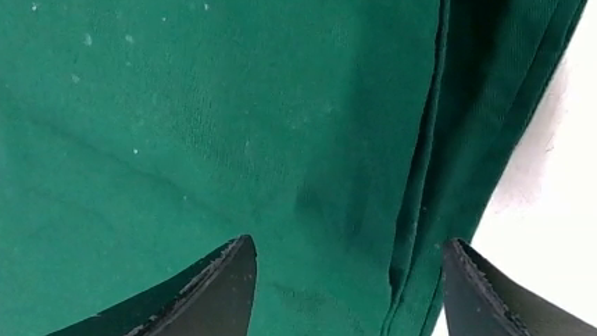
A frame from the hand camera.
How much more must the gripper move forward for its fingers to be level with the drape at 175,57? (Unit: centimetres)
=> 7.0 cm.
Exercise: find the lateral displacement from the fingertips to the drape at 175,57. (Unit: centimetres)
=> Left: 6.1 cm.
